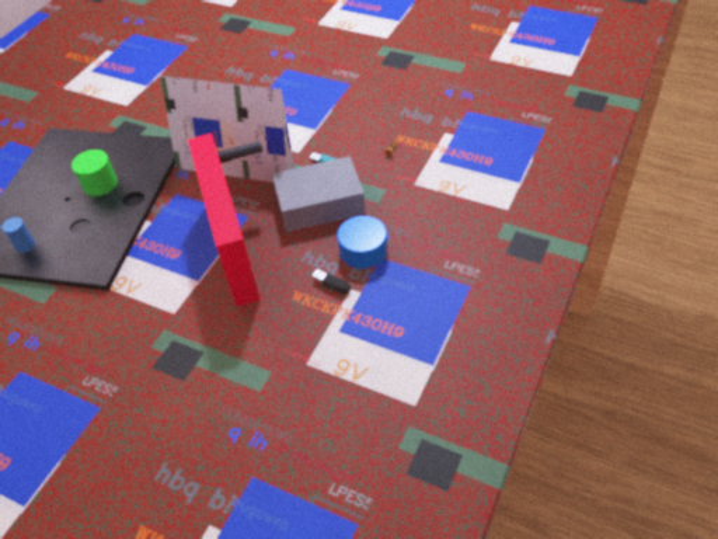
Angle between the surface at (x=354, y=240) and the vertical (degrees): 90 degrees
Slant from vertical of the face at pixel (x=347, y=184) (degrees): 90 degrees
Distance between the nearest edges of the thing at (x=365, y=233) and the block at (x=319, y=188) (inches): 1 inch
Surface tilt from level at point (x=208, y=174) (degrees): 0 degrees
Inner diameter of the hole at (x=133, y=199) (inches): 1 inch
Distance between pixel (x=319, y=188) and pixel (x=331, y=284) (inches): 4 inches
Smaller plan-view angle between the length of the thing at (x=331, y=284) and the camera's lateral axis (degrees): 32 degrees
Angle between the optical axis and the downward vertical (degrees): 40 degrees
